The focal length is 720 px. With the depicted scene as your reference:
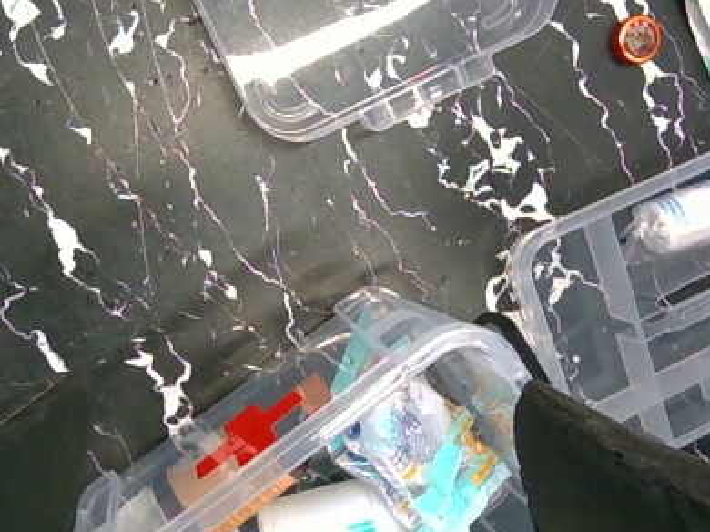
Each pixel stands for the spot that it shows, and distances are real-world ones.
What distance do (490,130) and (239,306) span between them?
0.16 meters

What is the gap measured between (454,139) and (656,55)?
0.13 m

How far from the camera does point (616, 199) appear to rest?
414 mm

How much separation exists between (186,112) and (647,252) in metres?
0.27

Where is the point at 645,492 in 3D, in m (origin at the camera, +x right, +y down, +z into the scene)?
(0.037, 0.029, 0.092)

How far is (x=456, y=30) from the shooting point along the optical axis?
0.38 m

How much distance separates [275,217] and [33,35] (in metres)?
0.14

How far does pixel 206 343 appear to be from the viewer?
36.5 cm

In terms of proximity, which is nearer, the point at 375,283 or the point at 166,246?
the point at 166,246

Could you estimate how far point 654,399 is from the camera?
0.44 m

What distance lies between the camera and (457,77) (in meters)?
0.37

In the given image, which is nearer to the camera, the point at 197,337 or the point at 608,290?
the point at 197,337

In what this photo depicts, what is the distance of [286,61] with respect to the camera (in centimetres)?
35.7

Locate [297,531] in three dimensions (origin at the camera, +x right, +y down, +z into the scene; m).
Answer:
(-0.029, 0.132, 0.349)

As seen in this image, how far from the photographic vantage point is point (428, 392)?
0.36m

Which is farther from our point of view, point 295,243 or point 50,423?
point 295,243

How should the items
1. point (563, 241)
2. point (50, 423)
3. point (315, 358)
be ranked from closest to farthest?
1. point (50, 423)
2. point (315, 358)
3. point (563, 241)

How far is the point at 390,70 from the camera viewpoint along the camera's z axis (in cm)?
37.2

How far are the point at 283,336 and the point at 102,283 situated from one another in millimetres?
96

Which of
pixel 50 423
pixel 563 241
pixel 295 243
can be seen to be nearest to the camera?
pixel 50 423

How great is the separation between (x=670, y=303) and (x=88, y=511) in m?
0.35

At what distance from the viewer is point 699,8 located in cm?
40.6

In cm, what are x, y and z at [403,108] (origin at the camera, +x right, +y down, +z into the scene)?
(2.3, -7.8, 36.1)
